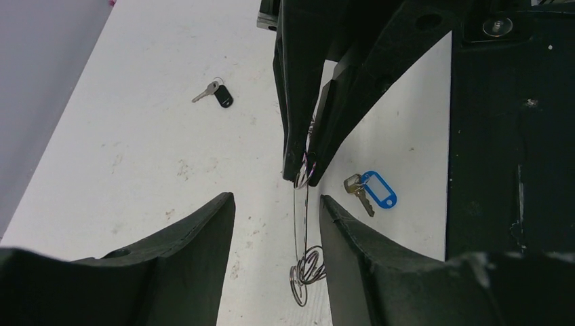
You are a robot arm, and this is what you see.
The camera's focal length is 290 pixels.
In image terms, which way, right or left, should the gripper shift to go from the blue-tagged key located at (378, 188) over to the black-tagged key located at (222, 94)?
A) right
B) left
B)
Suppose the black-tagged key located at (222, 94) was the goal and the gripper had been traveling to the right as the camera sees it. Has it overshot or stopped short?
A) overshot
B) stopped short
A)
